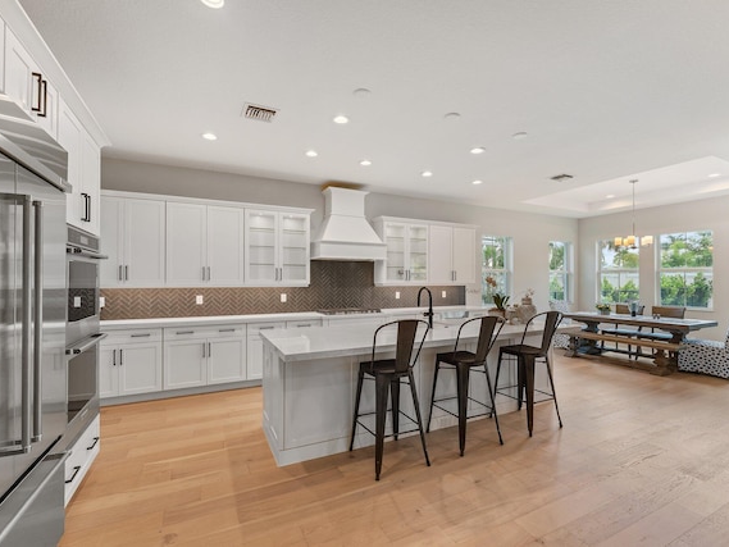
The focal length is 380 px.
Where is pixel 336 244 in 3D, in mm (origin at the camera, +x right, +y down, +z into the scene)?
(-399, -426, 5487)

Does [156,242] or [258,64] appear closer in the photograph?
[258,64]

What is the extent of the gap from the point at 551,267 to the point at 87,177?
8484 mm

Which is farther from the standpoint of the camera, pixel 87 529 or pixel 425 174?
pixel 425 174

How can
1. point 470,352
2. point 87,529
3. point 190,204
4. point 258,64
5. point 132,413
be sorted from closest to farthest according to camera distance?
1. point 87,529
2. point 258,64
3. point 470,352
4. point 132,413
5. point 190,204

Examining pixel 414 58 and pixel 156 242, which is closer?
pixel 414 58

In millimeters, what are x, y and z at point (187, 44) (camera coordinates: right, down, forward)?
(-1082, -1408, 2363)

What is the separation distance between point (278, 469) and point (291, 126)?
295cm

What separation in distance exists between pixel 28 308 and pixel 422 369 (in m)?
2.75

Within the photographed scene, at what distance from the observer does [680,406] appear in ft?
13.2

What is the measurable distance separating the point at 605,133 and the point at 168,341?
16.9 feet

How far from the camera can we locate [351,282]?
240 inches

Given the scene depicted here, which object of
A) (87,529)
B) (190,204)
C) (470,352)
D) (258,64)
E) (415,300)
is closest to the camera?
(87,529)

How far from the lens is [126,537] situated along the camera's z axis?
82.0 inches

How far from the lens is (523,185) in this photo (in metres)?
5.81

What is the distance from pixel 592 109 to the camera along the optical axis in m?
3.19

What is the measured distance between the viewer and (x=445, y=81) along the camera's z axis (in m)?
2.77

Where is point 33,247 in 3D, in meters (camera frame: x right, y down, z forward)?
(-1.14, -0.09, 1.34)

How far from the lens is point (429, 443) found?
125 inches

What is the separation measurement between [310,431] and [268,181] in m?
3.78

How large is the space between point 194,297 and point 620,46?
499 centimetres

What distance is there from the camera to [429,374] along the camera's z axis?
3431mm

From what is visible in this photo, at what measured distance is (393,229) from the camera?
6.22m
